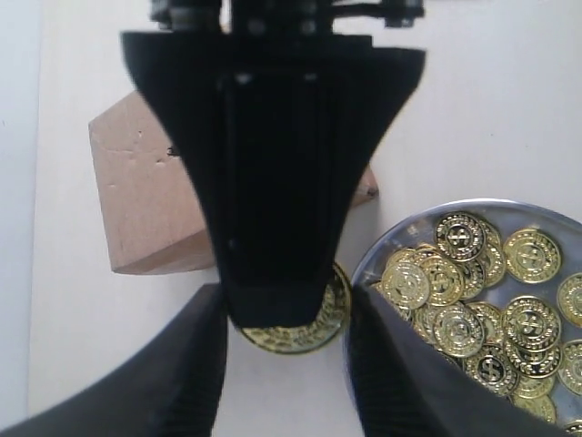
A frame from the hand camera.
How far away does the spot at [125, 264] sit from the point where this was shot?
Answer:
Looks like 33.3 cm.
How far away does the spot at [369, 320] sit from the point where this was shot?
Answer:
Looks like 9.6 cm.
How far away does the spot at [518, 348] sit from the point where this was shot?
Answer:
Looks like 28.7 cm.
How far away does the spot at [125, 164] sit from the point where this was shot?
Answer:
Looks like 34.8 cm.
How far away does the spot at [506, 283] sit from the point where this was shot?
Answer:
Looks like 29.9 cm.
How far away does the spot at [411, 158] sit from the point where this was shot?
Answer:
Looks like 34.2 cm.
